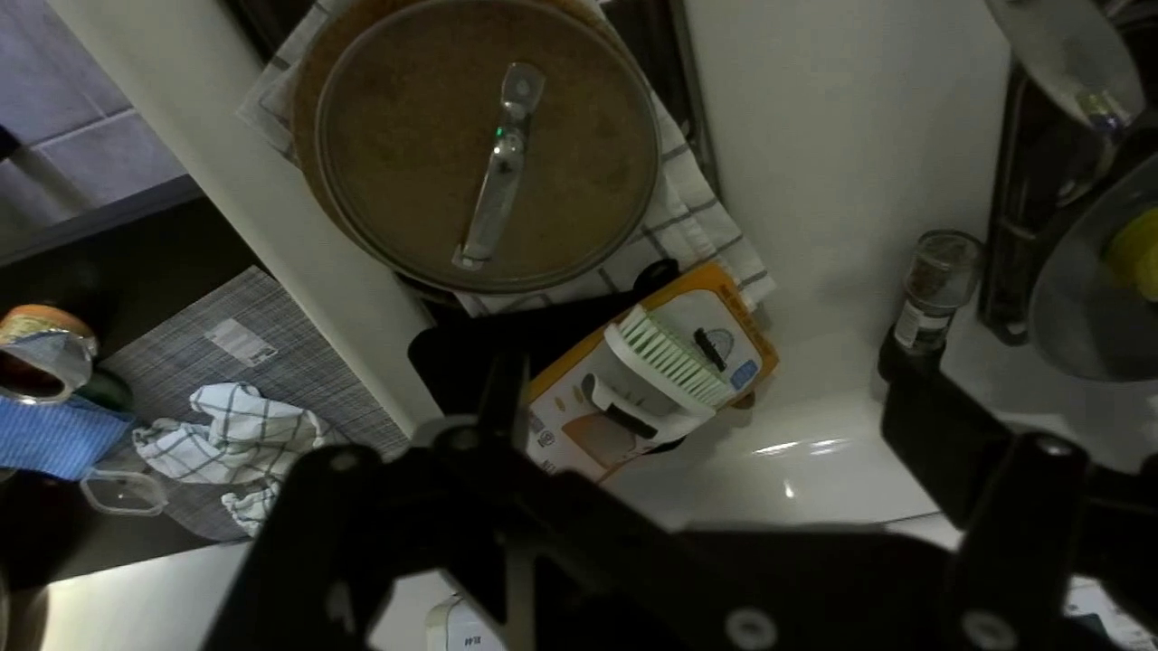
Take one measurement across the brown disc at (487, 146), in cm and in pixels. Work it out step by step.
Real size ≈ 17.0 cm
Opposite edges: (297, 146), (657, 146)
Apparent size = 657 - 297 = 360 px
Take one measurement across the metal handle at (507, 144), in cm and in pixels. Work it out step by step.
Real size ≈ 9.8 cm
Opposite edges: (471, 270), (530, 65)
Apparent size = sqrt((530 - 471)^2 + (270 - 65)^2) = 213 px
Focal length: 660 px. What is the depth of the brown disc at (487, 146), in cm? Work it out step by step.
Depth = focal length * real size / apparent size = 660 * 17.0 / 360 = 31.2 cm
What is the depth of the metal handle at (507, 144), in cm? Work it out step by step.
Depth = focal length * real size / apparent size = 660 * 9.8 / 213 = 30.4 cm
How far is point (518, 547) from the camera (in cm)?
9.2
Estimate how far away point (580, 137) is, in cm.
31.4
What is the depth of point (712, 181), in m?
0.384
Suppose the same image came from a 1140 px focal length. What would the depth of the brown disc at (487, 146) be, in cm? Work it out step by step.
Depth = focal length * real size / apparent size = 1140 * 17.0 / 360 = 53.8 cm
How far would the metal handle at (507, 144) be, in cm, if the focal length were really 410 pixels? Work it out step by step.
Depth = focal length * real size / apparent size = 410 * 9.8 / 213 = 18.9 cm
